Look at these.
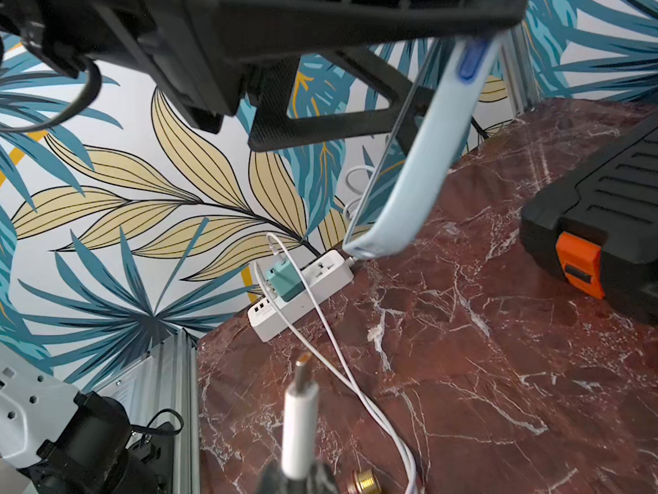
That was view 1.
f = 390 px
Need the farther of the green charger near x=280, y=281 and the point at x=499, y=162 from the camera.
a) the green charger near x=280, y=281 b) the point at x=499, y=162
b
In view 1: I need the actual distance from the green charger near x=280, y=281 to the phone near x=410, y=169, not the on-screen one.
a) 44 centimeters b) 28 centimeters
a
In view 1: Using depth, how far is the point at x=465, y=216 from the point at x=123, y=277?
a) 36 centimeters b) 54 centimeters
b
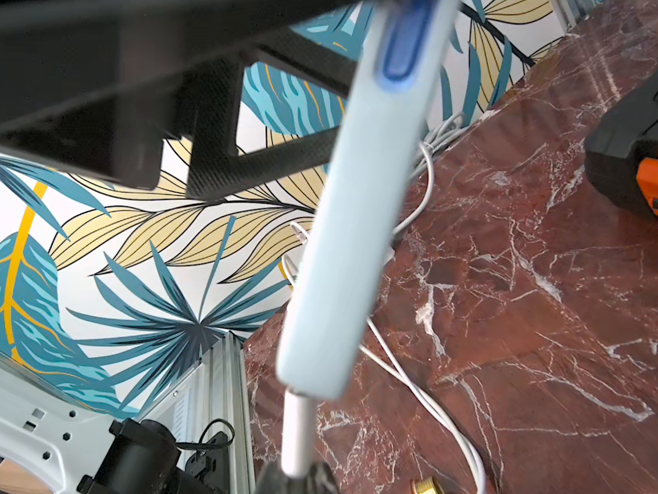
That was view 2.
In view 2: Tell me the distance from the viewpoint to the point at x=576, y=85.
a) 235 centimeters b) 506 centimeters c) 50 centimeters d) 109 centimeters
c
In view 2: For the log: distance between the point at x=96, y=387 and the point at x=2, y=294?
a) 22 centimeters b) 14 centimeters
a
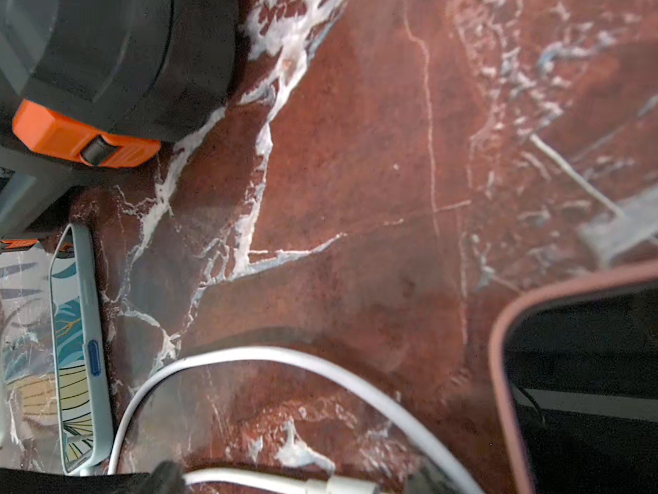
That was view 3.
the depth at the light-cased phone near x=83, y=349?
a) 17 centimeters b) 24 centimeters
b
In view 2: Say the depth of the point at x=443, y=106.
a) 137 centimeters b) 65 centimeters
b
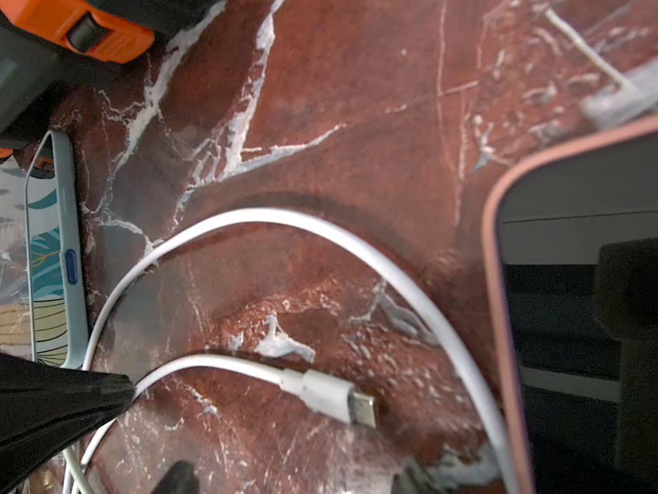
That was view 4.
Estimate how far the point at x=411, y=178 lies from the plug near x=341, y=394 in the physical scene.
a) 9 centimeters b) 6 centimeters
b
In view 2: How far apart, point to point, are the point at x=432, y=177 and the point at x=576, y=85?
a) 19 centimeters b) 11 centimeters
a
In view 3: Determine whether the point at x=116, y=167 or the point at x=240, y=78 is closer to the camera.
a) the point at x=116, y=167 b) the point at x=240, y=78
b
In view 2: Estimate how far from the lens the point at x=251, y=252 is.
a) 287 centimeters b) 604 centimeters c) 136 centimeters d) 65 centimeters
d
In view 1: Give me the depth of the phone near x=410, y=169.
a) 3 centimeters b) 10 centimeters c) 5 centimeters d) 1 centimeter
b
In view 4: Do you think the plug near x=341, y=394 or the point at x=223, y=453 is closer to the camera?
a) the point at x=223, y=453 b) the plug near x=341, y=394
b
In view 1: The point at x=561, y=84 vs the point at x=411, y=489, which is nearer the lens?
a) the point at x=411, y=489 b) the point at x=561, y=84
a
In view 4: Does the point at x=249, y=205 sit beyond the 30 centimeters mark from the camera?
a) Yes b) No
b
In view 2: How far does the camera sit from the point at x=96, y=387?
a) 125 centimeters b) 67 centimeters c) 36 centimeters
b
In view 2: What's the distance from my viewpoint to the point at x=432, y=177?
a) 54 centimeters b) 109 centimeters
a
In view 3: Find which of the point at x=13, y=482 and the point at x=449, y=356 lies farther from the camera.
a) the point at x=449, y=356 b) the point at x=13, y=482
b
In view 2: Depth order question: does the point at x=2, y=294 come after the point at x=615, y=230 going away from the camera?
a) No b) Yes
b
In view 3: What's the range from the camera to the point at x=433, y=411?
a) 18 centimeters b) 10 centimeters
b
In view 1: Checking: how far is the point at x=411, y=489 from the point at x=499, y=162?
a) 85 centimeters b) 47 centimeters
b
